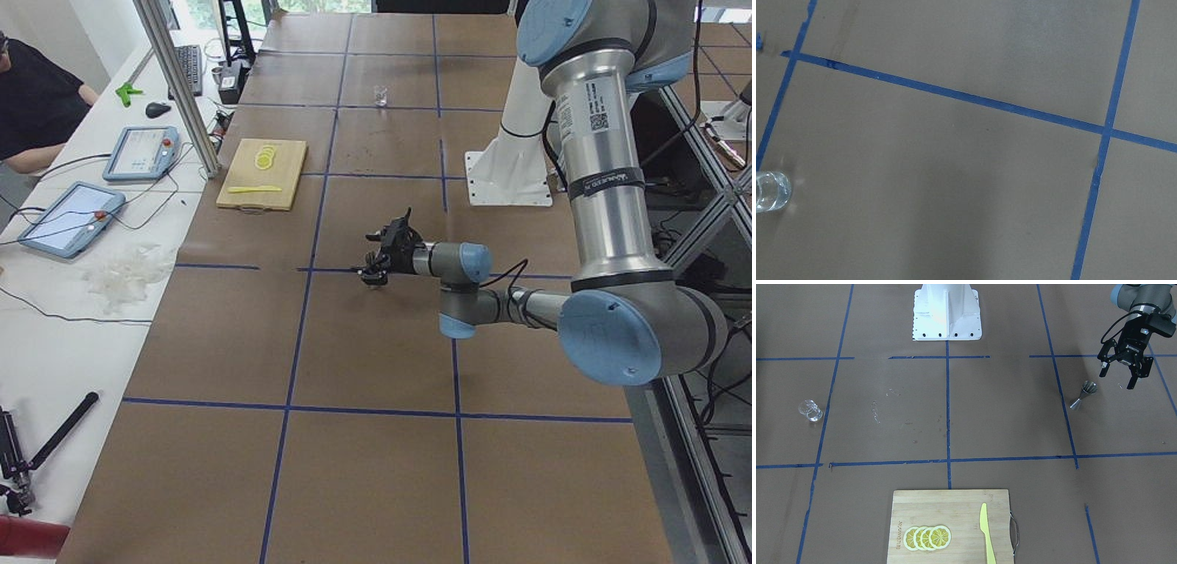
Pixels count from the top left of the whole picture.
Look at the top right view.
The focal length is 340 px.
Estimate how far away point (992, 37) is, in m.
0.426
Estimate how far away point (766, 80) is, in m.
0.429
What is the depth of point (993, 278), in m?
0.389
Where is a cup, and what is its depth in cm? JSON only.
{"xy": [771, 192], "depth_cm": 38.5}
